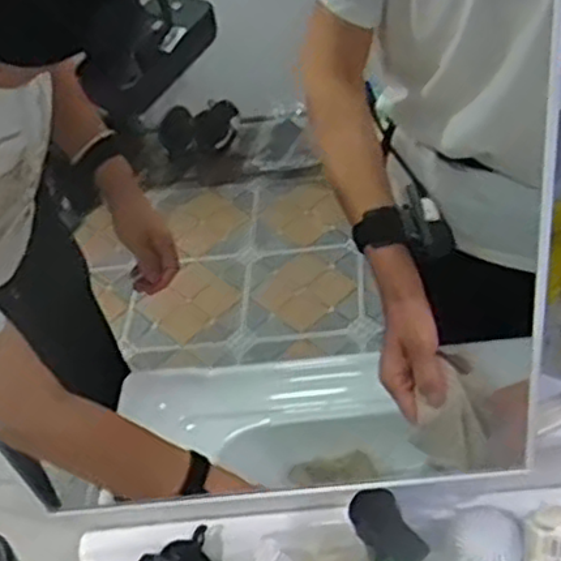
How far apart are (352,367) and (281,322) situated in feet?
3.54

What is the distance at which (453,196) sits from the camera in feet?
2.81

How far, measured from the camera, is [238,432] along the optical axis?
0.91m

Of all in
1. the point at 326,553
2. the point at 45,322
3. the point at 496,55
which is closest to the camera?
the point at 496,55

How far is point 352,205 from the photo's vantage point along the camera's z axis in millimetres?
765

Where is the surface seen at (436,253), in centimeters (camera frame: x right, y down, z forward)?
(14.9, -2.6, 76.5)

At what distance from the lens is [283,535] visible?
0.80m

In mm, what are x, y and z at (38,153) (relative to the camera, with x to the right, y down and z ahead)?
(-249, -133, 887)

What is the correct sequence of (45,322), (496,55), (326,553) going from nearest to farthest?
(496,55), (326,553), (45,322)

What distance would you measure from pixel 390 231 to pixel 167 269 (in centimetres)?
39.4

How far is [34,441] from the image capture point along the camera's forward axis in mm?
722

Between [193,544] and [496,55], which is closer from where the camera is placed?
[496,55]

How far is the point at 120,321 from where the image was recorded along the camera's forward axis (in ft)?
6.97

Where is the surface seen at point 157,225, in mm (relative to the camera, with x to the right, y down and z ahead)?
(-151, -70, 1047)

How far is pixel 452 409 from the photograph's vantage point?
69.1 cm

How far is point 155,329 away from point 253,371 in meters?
1.20

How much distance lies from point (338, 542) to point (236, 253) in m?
1.48

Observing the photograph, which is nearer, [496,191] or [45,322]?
[496,191]

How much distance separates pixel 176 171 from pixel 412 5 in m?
1.81

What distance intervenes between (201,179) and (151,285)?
54.81 inches

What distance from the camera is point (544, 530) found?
71.2 centimetres

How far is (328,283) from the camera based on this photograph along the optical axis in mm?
2139
